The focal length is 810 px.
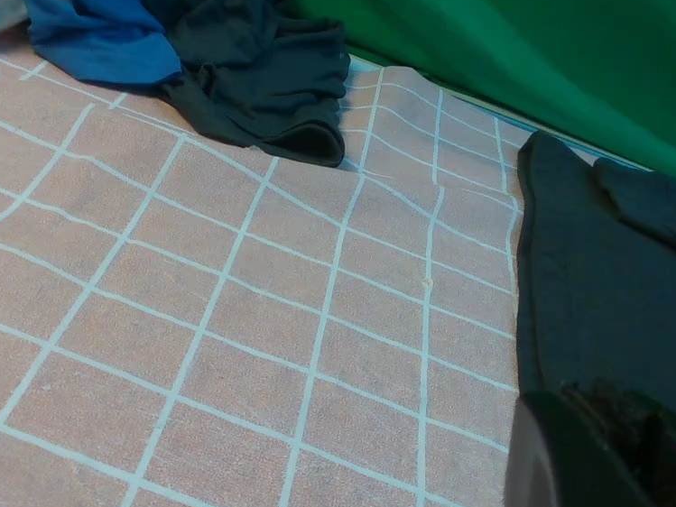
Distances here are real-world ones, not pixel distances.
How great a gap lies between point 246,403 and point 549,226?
278 mm

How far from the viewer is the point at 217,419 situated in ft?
0.959

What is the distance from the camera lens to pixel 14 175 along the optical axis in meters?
0.364

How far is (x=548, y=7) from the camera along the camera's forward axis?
24.85 inches

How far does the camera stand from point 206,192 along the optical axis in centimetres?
41.2

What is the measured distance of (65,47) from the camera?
46.9 centimetres

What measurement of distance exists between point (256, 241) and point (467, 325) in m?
0.110

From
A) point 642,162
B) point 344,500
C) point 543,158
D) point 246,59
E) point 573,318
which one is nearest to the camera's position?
point 344,500

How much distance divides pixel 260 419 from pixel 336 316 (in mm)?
81

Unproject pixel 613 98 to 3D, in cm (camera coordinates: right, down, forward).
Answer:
(21.4, -12.1, 65.9)

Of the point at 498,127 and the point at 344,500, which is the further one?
the point at 498,127

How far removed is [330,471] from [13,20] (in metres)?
0.335

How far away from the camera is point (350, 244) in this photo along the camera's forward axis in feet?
1.387

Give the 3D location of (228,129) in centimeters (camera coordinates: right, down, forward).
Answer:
(-6.2, -7.1, 46.2)

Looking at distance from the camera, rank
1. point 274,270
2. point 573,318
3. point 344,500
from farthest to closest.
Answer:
point 573,318, point 274,270, point 344,500

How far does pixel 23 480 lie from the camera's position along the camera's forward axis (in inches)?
9.58

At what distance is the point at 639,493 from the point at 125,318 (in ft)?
0.822

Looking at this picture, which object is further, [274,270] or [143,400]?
[274,270]

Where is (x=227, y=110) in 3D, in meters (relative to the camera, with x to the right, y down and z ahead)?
(-0.065, -0.085, 0.481)

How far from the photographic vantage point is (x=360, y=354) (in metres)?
0.352

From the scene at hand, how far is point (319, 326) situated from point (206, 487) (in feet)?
0.354

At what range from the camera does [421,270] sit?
427 millimetres

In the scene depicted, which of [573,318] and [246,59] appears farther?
[246,59]
